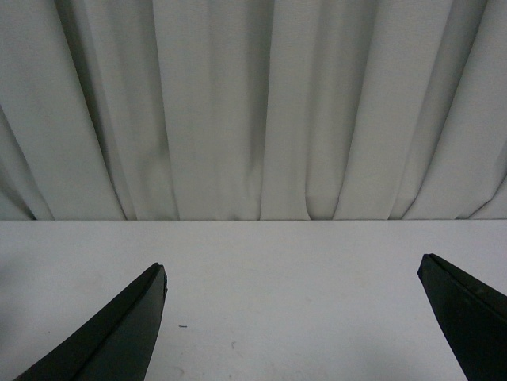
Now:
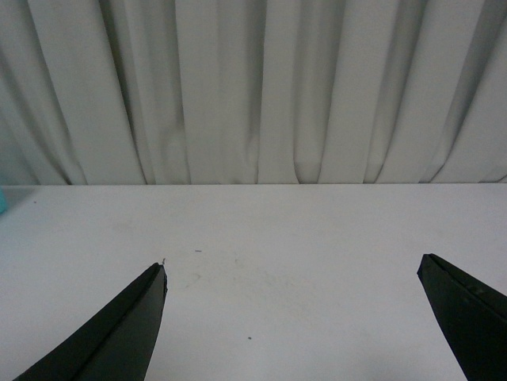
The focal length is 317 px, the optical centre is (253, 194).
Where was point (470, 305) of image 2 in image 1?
on the gripper
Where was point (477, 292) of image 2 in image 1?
on the gripper
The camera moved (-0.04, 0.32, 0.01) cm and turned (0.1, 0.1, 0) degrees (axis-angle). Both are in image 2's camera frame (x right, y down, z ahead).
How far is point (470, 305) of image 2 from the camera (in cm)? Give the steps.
Match in image 1: it moves with the camera, so can't triangulate
Depth ≈ 7.7 cm
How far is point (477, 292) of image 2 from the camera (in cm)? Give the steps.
Match in image 1: it moves with the camera, so can't triangulate
Depth ≈ 7.7 cm
